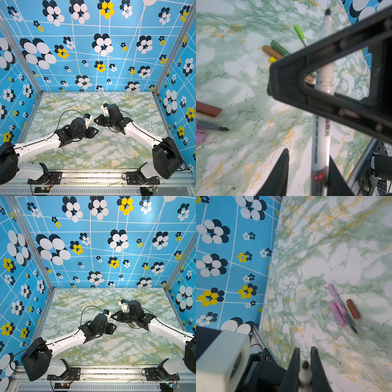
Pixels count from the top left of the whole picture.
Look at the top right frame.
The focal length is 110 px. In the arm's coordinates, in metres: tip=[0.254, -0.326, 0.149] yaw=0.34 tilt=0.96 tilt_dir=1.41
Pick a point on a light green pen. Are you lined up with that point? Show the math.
Light green pen: pixel (300, 33)
Spot straight below the gripper: (261, 143)
Offset right in the picture ≈ 0.072 m
Offset up in the picture ≈ 0.261 m
Picture right, in the arm's axes = (cos(yaw), sin(yaw)) = (cos(0.34), sin(0.34)) = (0.943, 0.333)
Picture up, in the arm's axes = (-sin(yaw), cos(yaw)) = (-0.333, 0.943)
Move = offset right · picture right + offset up · picture up = 0.072 · (0.943, 0.333) + 0.261 · (-0.333, 0.943) = (-0.019, 0.270) m
New position = tip + move = (0.254, -0.326) + (-0.019, 0.270) = (0.235, -0.056) m
Length of the move = √((-0.019)² + 0.270²) = 0.271 m
Lined up (within 0.02 m)? 0.271 ≥ 0.02, so no
